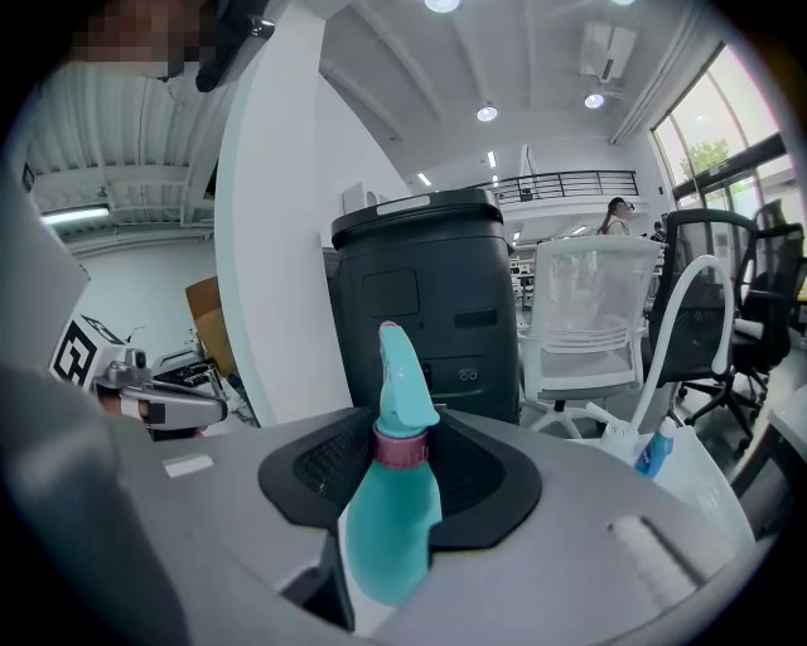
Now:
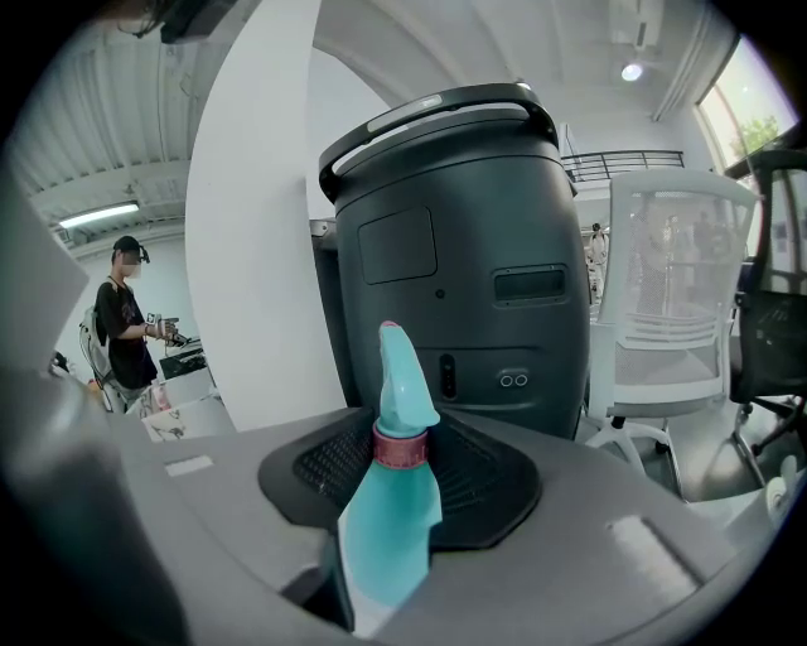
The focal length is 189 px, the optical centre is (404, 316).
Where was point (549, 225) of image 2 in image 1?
[489, 282]
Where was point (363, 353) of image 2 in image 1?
[365, 365]
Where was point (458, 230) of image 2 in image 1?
[433, 285]
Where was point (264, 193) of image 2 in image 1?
[292, 247]
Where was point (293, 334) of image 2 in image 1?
[317, 355]
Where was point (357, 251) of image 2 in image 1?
[362, 293]
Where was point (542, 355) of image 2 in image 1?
[486, 360]
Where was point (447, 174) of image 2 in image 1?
[428, 247]
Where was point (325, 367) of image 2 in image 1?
[338, 377]
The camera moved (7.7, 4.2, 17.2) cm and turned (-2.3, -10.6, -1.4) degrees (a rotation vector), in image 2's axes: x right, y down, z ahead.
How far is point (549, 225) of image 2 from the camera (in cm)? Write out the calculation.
Match in image 1: (489, 282)
Lens distortion: too large to triangulate
Depth ~ 23.5 cm
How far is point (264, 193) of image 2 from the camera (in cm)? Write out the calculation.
Match in image 1: (292, 247)
Lens distortion: too large to triangulate
Depth ~ 27.6 cm
